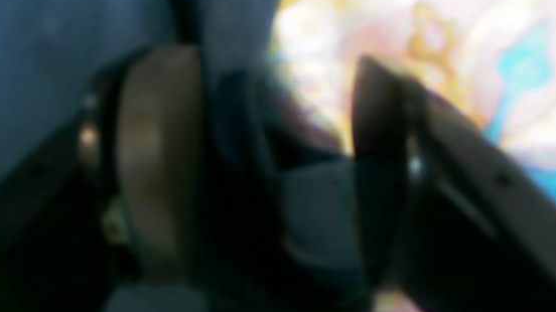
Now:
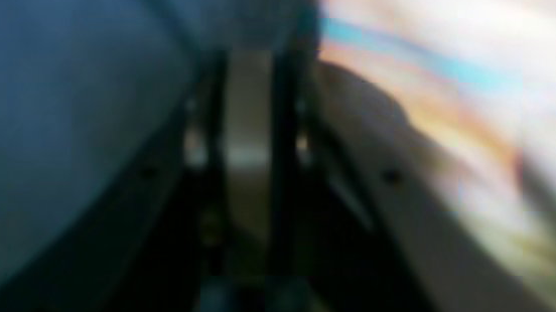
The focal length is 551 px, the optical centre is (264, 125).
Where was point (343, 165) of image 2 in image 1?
on the gripper
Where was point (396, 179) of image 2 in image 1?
on the gripper
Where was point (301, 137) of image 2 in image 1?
on the gripper
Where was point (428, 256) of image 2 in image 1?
on the gripper
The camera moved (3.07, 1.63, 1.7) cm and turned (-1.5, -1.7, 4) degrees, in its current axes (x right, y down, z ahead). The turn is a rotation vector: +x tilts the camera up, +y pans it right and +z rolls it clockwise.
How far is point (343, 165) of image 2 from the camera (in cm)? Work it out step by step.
In image 1: it moves with the camera, so can't triangulate
Estimated depth ≈ 8.5 cm
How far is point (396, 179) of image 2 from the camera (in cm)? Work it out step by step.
In image 1: it moves with the camera, so can't triangulate
Estimated depth ≈ 8.2 cm
